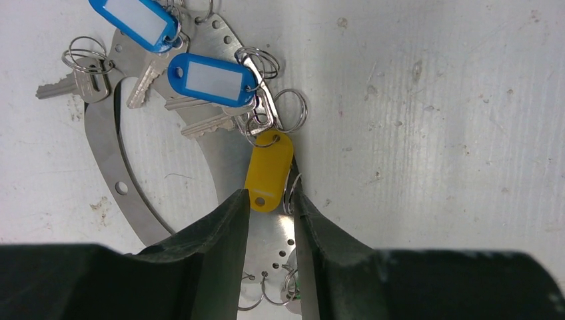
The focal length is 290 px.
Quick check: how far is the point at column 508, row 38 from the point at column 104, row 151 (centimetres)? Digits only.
22.9
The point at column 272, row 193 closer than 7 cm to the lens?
nope
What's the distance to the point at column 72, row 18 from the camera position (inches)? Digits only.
6.4
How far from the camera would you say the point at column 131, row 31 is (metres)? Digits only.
0.149
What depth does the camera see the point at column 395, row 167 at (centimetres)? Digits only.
15.7
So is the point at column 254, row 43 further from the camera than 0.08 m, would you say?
yep
